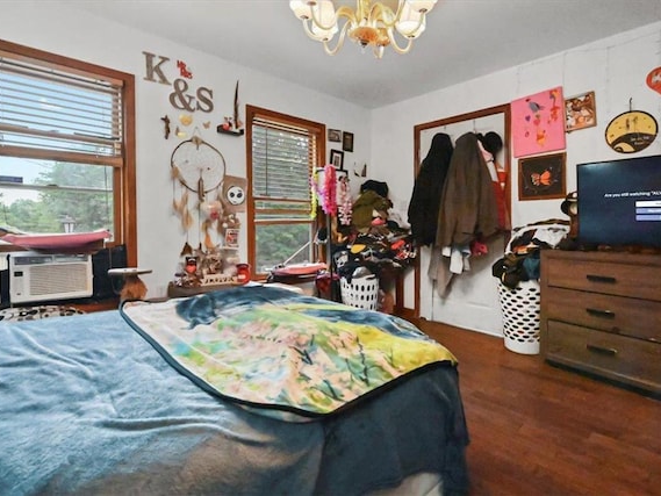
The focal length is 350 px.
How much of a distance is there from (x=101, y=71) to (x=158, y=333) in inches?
76.1

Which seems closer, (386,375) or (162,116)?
(386,375)

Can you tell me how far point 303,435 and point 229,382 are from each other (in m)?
0.23

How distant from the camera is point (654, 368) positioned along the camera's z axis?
1819mm

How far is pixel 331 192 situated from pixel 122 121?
5.16 ft

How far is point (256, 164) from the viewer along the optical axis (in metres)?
3.09

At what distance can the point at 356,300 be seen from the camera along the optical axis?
3.06 meters

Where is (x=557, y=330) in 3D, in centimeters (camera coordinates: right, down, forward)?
(149, 54, 224)

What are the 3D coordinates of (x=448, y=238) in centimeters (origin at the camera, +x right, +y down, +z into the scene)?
(101, -8, 294)

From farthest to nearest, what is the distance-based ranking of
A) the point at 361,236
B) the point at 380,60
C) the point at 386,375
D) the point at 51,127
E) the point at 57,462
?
the point at 361,236 → the point at 380,60 → the point at 51,127 → the point at 386,375 → the point at 57,462

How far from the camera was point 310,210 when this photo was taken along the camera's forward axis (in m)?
3.47

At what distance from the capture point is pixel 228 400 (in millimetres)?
758

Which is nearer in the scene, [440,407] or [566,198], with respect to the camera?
[440,407]

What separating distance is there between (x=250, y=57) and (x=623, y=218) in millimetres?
2791

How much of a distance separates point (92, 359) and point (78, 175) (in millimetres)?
1717

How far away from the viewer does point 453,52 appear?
8.49 feet

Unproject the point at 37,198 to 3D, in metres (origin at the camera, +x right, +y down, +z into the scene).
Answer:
(-1.74, -0.30, 2.16)

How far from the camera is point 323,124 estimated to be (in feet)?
11.3

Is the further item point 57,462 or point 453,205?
point 453,205

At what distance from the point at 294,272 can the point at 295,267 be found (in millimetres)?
103

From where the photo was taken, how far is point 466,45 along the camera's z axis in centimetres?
249

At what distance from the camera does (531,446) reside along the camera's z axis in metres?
1.46

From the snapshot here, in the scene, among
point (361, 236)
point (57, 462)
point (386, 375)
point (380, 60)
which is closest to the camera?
point (57, 462)
